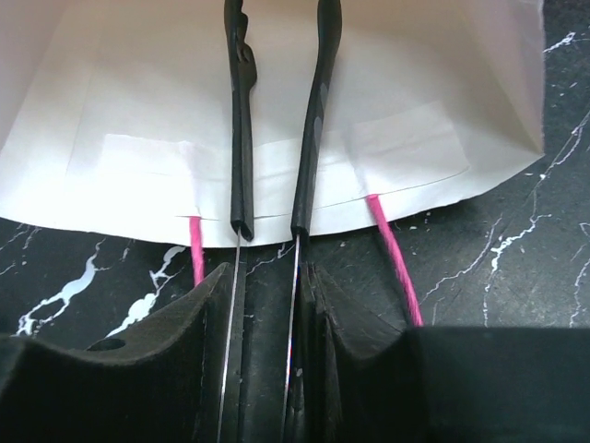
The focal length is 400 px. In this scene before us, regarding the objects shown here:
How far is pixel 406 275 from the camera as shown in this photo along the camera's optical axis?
153 millimetres

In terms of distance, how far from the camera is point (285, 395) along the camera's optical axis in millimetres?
139

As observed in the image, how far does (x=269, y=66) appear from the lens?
0.656 ft

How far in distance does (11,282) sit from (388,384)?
0.631ft

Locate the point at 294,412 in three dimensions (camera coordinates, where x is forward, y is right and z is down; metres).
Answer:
(0.137, 0.000, 0.066)

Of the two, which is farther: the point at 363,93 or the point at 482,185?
the point at 363,93

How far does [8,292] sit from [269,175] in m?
0.128

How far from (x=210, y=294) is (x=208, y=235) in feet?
0.211

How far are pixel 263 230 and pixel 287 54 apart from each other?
94 millimetres

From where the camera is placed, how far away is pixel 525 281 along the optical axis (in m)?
0.147

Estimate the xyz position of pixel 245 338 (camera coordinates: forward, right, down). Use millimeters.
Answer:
(151, -19, 44)

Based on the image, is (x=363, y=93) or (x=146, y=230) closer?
(x=146, y=230)

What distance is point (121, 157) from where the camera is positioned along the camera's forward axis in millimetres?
161

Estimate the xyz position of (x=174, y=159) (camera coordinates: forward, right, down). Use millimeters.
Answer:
(169, -51, -26)

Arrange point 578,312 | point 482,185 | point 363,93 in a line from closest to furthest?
point 578,312 → point 482,185 → point 363,93

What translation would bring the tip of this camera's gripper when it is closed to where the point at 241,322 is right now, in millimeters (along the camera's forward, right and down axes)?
(5, -10, 20)

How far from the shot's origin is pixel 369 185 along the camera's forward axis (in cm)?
17.1

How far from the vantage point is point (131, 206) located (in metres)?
0.156

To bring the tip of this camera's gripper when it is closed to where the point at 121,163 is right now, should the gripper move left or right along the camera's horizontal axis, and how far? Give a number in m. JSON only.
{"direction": "left", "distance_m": 0.060}

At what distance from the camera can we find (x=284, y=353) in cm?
14.7

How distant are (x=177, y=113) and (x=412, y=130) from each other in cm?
10.3

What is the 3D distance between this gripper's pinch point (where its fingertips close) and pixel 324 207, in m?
0.040

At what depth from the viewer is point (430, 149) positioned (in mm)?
171

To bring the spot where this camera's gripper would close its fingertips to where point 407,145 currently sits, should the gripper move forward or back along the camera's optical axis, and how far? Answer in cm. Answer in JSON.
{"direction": "forward", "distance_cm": 2.5}

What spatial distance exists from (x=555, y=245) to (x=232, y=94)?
5.73 inches

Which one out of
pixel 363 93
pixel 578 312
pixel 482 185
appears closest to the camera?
pixel 578 312

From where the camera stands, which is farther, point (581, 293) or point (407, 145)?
point (407, 145)
